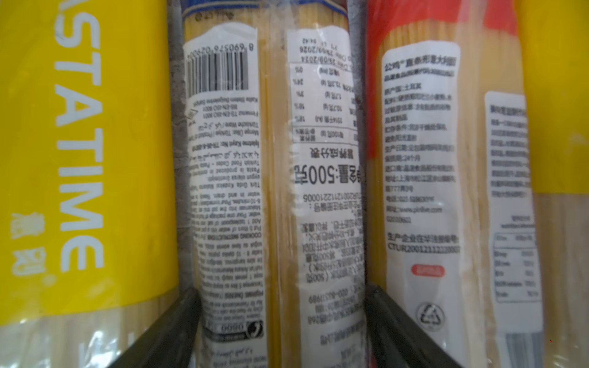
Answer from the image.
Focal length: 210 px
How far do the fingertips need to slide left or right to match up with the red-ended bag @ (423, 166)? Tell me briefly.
Close to 0.067m to the right.

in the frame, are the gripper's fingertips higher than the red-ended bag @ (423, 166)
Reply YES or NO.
NO.

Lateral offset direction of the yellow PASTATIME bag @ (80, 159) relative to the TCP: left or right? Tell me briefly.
It's left for the yellow PASTATIME bag @ (80, 159).

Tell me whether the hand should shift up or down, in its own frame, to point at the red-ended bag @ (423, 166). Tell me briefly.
It's up.

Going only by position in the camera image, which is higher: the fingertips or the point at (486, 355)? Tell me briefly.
In the camera image, the fingertips appear higher than the point at (486, 355).

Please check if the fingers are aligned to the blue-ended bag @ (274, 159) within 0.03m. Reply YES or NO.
NO

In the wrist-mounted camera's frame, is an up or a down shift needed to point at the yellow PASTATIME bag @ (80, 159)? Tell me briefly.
Head up to aim at the yellow PASTATIME bag @ (80, 159).

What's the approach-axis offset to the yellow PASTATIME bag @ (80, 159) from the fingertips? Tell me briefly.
0.017m more.

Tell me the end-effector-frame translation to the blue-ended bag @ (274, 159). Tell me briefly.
Move 0.001m to the left, 0.053m up and 0.026m forward.

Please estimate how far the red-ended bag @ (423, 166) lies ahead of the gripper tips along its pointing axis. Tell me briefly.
Roughly 0.024m ahead of the tips.

